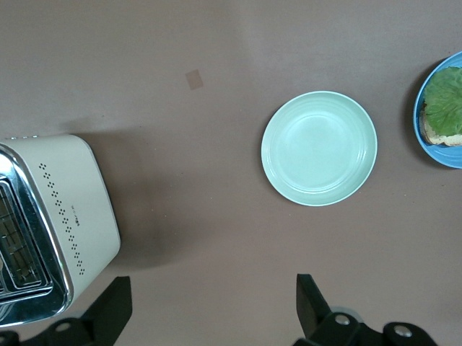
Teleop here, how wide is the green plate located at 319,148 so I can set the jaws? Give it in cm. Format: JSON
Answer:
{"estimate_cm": 20.2}
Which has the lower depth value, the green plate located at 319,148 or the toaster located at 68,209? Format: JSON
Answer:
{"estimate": "toaster"}
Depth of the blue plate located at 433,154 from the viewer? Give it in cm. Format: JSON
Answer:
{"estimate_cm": 48.4}
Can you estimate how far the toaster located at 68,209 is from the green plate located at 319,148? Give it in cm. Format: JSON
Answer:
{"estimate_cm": 41.1}
